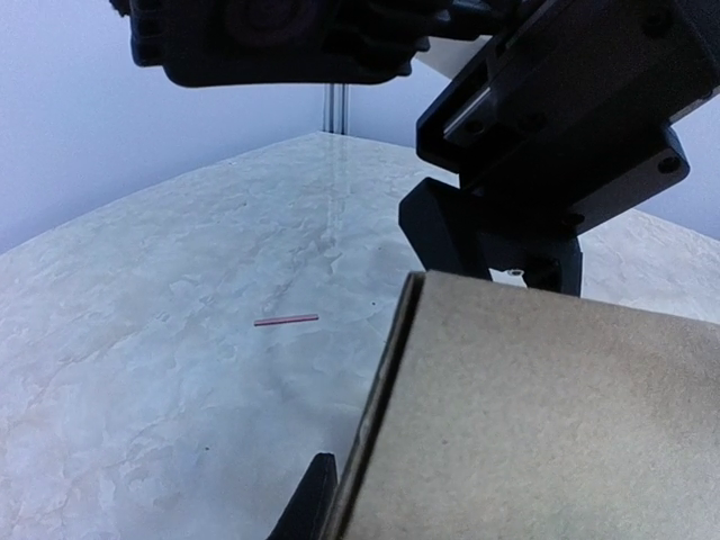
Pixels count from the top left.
The spot at (180, 456) lies at roughly 136 millimeters from the camera.
The depth of the spot at (118, 474) is 124 millimeters.
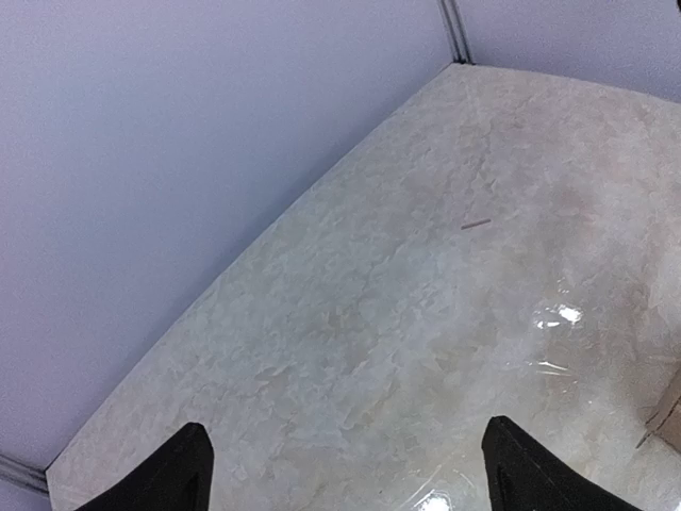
The spot at (334, 491) lies at roughly 287 millimeters from the camera.
The depth of the spot at (178, 320) is 518 millimeters.
